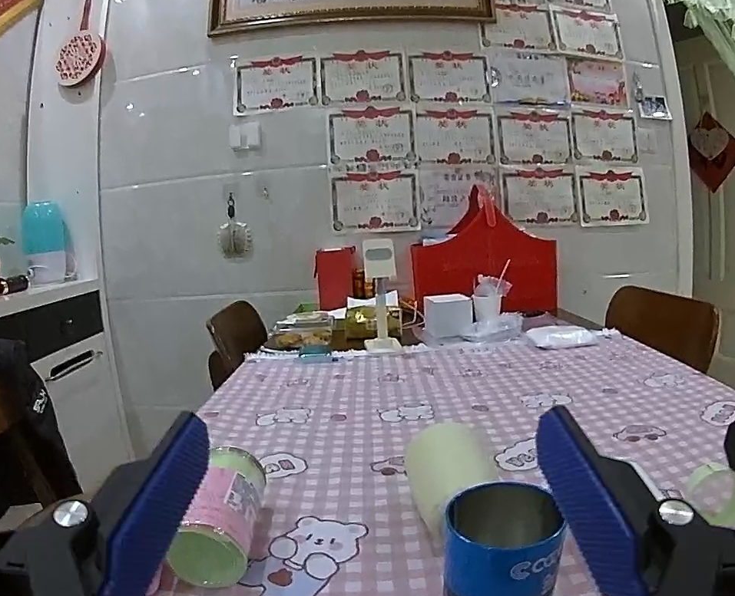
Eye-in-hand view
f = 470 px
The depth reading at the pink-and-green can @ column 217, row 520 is 0.30 m.
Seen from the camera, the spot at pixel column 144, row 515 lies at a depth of 0.08 m.
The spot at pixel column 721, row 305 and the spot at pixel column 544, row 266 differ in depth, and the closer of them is the spot at pixel column 544, row 266.
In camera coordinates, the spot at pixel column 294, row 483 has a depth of 0.47 m.
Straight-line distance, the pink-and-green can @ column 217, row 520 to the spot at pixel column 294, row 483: 0.18 m.
